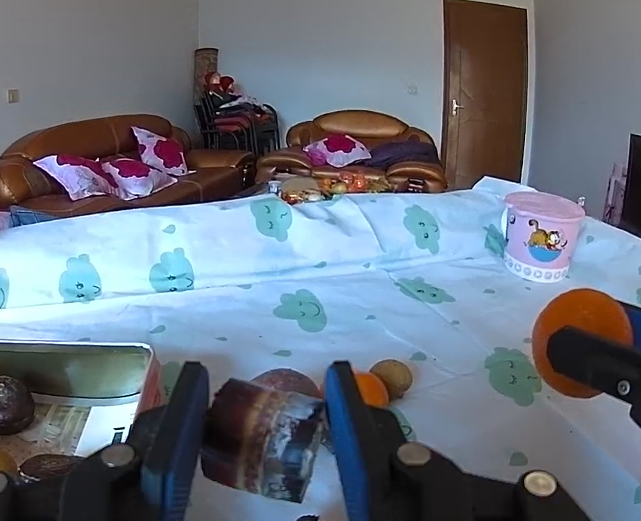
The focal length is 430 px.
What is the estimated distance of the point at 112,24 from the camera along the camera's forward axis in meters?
2.798

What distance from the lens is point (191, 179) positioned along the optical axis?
2.802 m

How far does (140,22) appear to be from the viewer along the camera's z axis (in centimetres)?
314.3

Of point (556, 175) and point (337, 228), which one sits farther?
point (556, 175)

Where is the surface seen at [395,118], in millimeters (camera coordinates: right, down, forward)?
(729, -1320, 3822)

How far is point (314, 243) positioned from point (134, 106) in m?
3.473

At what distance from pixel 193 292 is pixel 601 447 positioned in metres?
0.363

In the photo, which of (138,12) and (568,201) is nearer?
(568,201)

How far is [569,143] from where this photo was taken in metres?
3.124

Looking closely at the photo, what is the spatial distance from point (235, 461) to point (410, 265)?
39.6 cm

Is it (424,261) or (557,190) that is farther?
(557,190)

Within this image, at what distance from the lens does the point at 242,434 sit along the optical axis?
0.103m

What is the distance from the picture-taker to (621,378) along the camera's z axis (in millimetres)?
115

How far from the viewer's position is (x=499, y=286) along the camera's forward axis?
1.431 feet

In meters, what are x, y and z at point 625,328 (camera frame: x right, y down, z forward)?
(0.131, 0.027, 0.146)

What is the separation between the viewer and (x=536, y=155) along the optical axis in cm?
379.2

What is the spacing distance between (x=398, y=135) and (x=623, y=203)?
7.702 ft

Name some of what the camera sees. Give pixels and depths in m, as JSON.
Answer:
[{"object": "dark passion fruit", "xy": [6, 405], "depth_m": 0.189}, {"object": "pink cartoon cup", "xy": [541, 235], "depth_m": 0.431}, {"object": "brown round fruit", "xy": [392, 377], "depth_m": 0.257}]
